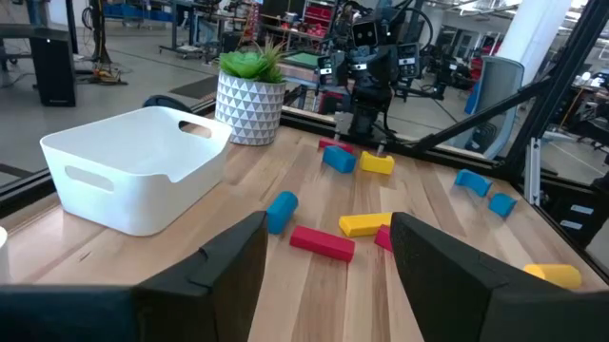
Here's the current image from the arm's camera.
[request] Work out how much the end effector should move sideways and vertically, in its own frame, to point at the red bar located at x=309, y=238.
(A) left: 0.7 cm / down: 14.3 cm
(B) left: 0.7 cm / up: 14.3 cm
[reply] (A) left: 0.7 cm / down: 14.3 cm
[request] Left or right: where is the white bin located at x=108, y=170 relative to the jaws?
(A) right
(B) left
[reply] (B) left
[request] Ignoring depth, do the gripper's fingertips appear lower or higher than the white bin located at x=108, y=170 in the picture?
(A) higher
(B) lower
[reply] (B) lower
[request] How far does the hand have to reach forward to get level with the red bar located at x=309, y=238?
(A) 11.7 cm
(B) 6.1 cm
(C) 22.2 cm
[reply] (C) 22.2 cm
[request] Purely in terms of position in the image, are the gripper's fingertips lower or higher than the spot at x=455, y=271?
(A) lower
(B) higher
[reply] (B) higher
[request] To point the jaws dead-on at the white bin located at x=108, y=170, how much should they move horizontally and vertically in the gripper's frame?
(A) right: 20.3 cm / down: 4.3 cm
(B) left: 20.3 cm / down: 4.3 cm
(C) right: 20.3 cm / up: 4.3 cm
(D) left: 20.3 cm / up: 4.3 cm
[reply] (B) left: 20.3 cm / down: 4.3 cm
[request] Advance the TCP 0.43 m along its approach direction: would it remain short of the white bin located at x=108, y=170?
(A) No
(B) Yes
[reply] (A) No
